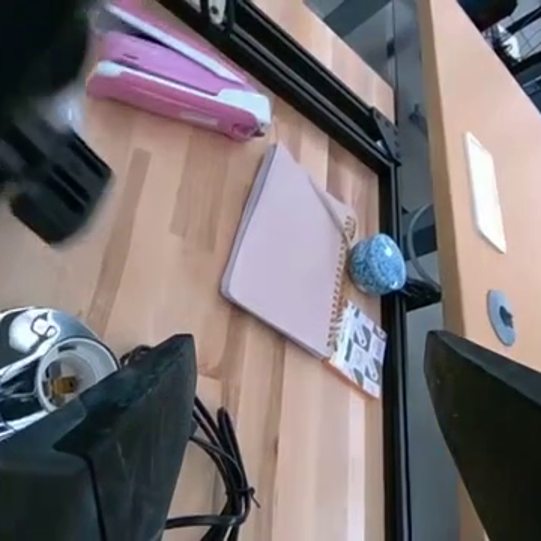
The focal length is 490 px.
1. fingertips to the shiny silver disc, forward component along the gripper's axis only?
5.1 inches
2. How far must I translate sideways so my jaws align with the shiny silver disc?
left 5.9 inches
3. Compute the distance from the fingertips to the pink case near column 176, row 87.
12.9 inches
